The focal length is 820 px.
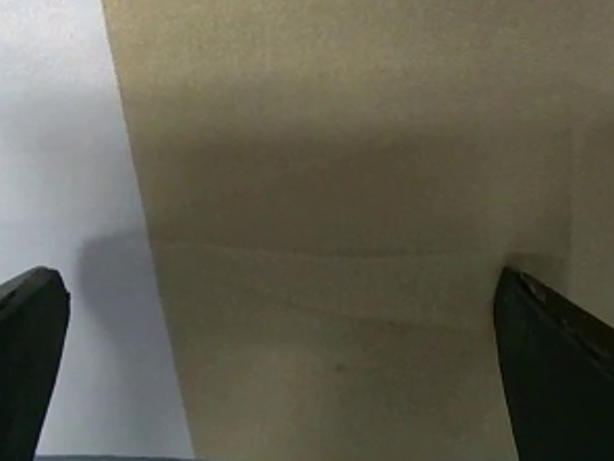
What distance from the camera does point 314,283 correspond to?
6.13 inches

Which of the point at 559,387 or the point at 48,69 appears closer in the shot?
the point at 559,387

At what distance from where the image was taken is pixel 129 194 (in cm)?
15.3

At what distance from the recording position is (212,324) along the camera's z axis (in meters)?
0.164

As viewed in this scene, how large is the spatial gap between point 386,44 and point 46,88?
0.061 meters

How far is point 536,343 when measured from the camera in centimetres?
12.6

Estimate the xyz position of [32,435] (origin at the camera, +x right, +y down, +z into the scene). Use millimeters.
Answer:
(-45, 33, 134)

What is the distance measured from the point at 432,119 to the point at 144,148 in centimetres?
5.2

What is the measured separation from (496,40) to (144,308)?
0.282 feet

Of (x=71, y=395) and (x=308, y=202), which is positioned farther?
(x=71, y=395)

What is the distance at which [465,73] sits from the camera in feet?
0.438

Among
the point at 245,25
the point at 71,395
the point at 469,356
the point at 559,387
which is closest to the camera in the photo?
the point at 559,387

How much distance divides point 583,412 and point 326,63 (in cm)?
6.9

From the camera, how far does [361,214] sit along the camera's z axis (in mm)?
148

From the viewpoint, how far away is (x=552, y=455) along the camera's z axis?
11.8cm

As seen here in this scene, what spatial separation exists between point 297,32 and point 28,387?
0.239 ft

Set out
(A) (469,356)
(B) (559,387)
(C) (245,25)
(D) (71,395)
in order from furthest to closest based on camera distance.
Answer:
(D) (71,395), (A) (469,356), (C) (245,25), (B) (559,387)

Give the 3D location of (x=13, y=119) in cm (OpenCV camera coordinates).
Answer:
(-5.4, -2.0, 14.9)

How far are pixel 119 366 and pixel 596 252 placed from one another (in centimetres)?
9.8

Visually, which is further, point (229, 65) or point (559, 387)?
point (229, 65)

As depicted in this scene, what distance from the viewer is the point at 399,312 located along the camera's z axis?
0.156m

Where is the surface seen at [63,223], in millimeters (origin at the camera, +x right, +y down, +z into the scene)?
(-47, -2, 158)

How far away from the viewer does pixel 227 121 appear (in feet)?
0.472
